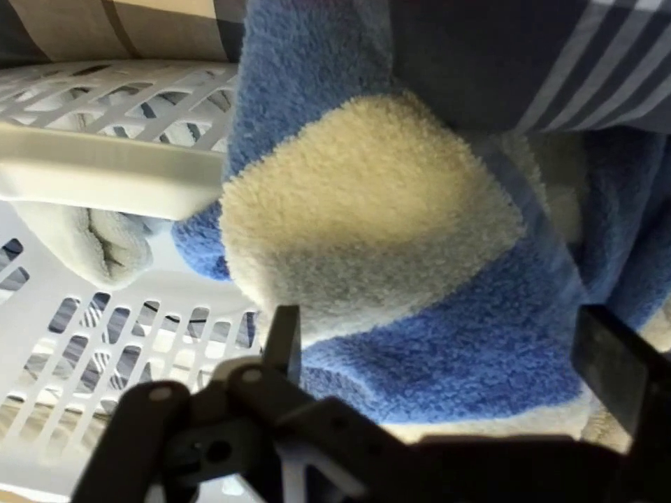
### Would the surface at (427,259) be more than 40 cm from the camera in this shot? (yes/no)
No

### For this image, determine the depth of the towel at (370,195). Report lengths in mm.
161 mm

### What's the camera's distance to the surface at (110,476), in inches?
3.3 in

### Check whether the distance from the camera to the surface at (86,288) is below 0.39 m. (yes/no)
No

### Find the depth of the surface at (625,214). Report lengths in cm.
21.2 cm

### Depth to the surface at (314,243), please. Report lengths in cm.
16.5 cm

